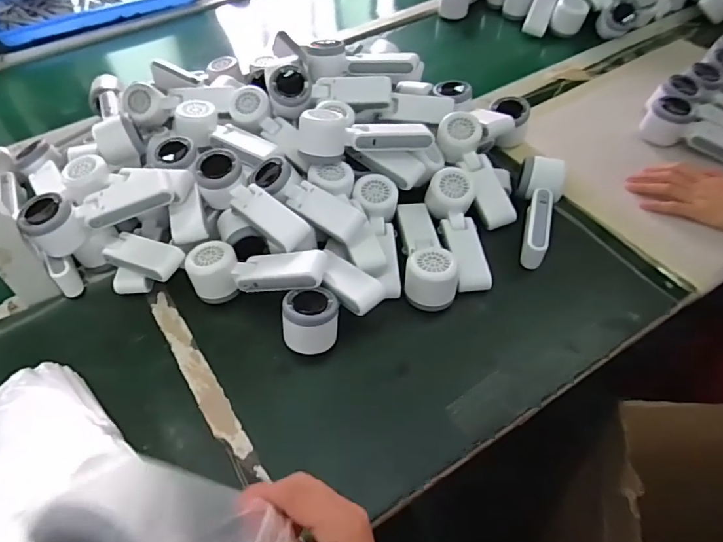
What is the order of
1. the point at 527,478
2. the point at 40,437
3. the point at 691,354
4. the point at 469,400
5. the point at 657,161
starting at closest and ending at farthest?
the point at 40,437 → the point at 469,400 → the point at 527,478 → the point at 657,161 → the point at 691,354

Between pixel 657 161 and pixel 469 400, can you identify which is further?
pixel 657 161

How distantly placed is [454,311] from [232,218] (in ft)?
0.932

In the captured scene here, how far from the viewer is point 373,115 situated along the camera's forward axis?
73.4 centimetres

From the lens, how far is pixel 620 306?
0.602m

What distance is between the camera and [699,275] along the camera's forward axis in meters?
0.639

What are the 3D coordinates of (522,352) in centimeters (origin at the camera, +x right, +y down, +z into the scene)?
(17.5, 9.0, 55.8)

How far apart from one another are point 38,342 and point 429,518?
1.849 ft

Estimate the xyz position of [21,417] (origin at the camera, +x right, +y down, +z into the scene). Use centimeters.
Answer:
(-31.1, 13.5, 42.8)

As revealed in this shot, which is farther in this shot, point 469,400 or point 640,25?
point 640,25

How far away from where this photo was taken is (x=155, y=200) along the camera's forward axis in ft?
1.807

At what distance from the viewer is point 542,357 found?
553 millimetres

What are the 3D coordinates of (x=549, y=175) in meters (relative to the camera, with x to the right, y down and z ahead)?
(0.237, -0.121, 0.651)

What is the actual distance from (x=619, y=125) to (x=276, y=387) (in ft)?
2.160

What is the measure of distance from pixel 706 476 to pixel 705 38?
0.753m

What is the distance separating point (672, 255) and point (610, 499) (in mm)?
318

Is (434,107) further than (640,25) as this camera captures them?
No

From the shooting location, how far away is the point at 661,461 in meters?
0.986

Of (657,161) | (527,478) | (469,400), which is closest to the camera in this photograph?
(469,400)

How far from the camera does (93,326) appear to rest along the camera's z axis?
55.1 centimetres

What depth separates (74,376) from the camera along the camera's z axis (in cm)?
48.6

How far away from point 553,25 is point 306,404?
865mm

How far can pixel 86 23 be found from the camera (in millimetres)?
1019
